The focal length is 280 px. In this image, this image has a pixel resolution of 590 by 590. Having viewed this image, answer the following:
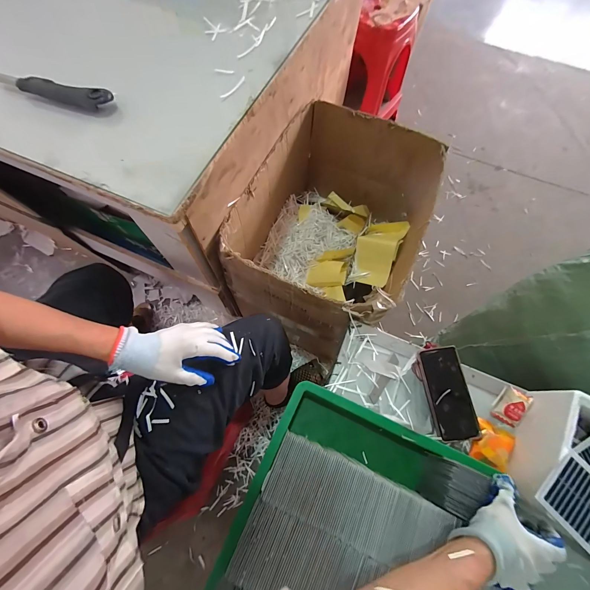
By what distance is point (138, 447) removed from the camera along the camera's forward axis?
0.39m

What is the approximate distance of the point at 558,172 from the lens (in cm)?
143.9

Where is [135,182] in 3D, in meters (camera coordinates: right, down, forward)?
(-0.210, -0.148, 0.365)

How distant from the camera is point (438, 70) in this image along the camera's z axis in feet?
5.63

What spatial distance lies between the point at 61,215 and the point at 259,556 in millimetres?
951

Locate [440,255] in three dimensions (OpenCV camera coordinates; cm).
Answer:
(64.7, -17.8, 123.8)

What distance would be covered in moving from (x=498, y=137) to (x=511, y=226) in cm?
60.3

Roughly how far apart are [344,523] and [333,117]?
0.92 metres

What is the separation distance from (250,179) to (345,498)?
0.63m

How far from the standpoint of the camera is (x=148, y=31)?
1059mm

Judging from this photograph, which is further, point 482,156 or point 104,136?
point 482,156

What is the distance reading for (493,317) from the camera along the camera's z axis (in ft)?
2.64

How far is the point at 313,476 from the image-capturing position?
0.39 metres

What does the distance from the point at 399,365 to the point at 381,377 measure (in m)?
0.05

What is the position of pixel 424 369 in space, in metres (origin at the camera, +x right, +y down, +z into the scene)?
(0.251, 0.145, 0.538)

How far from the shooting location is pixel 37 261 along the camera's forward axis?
118.1 cm

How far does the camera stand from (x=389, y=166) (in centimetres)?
86.9

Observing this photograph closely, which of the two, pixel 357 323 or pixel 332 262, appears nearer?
pixel 357 323

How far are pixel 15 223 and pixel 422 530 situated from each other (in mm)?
1796

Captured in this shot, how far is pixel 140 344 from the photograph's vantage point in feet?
1.20

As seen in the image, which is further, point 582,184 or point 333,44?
point 582,184

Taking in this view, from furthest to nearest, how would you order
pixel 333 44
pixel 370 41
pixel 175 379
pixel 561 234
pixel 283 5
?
pixel 561 234 > pixel 370 41 > pixel 333 44 > pixel 283 5 > pixel 175 379

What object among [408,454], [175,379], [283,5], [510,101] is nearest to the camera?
[175,379]
